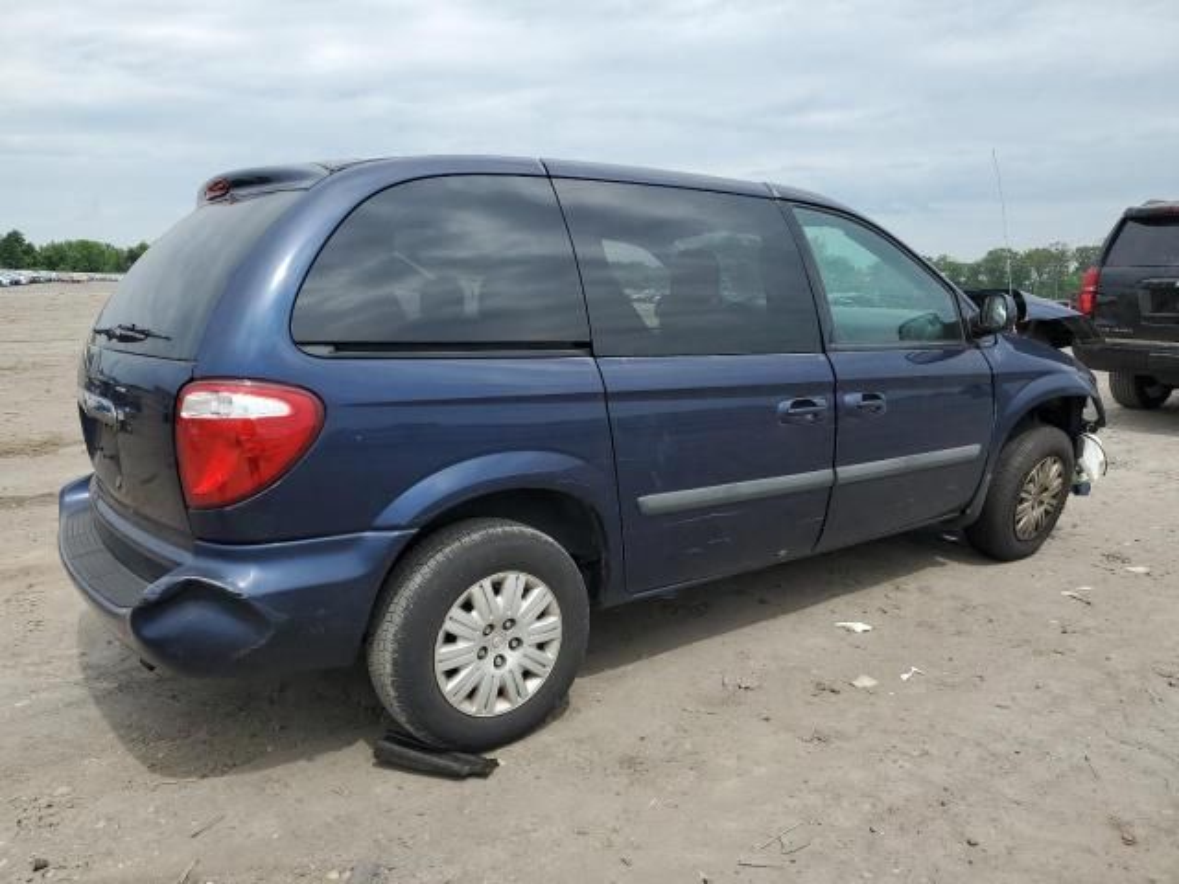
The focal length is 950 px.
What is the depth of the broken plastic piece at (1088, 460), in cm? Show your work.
Opposite edges: (1094, 433), (1085, 496)
Physical size ≈ 35.2 cm
Apparent size = √((1094 − 1085)² + (496 − 433)²) = 64 px
Distance = focal length × physical size ÷ apparent size = 950 × 35.2 ÷ 64 = 522.5 cm
